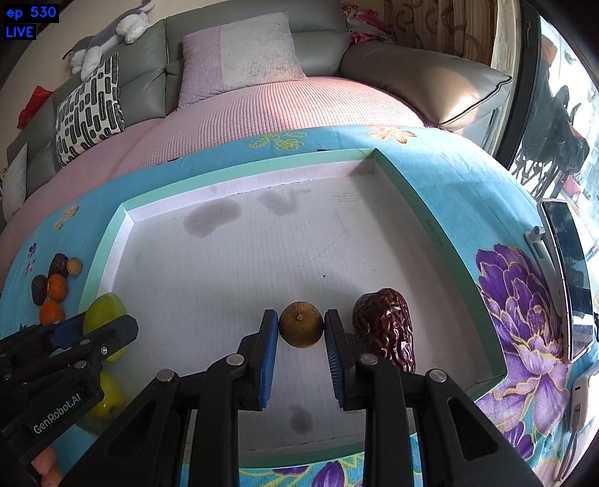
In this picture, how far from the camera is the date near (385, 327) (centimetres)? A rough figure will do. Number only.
11
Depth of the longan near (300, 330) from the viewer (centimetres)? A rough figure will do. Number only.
12
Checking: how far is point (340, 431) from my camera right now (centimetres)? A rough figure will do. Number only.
10
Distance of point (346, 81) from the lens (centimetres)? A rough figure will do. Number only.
50
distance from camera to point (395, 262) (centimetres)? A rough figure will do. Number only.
16
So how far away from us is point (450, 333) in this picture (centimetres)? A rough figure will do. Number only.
12
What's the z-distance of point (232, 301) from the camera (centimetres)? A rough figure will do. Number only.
15
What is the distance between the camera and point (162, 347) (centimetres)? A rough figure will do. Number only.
14
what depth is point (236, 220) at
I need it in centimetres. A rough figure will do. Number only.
20
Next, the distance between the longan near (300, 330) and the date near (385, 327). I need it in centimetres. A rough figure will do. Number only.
4
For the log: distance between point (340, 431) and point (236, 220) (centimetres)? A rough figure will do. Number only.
19
